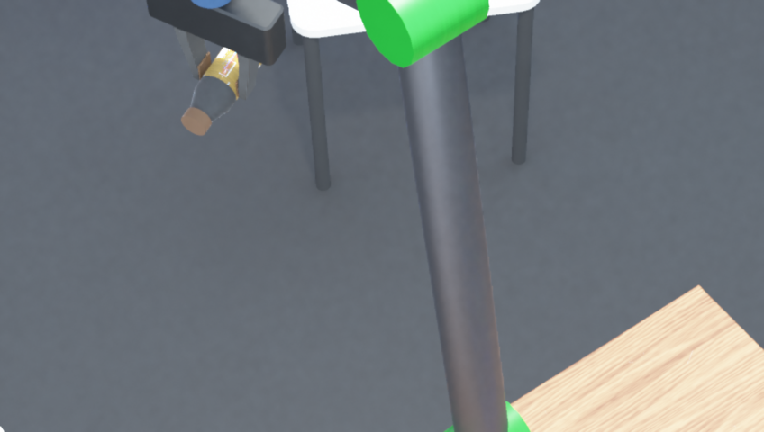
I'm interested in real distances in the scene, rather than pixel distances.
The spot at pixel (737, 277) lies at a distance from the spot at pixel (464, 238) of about 1.79 meters.
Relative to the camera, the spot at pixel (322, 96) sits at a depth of 3.29 meters.
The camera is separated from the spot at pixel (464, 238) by 1.66 meters.
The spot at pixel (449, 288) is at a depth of 1.71 meters.
